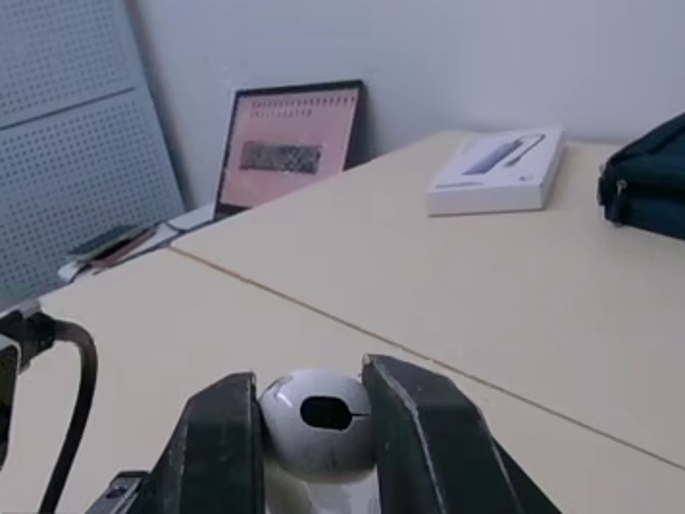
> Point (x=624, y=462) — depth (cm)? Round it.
Point (x=624, y=462) sits about 35 cm away.
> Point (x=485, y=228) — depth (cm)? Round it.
Point (x=485, y=228) sits about 62 cm away.
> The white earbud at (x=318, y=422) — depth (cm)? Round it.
The white earbud at (x=318, y=422) sits about 9 cm away.
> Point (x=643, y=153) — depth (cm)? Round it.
Point (x=643, y=153) sits about 58 cm away.
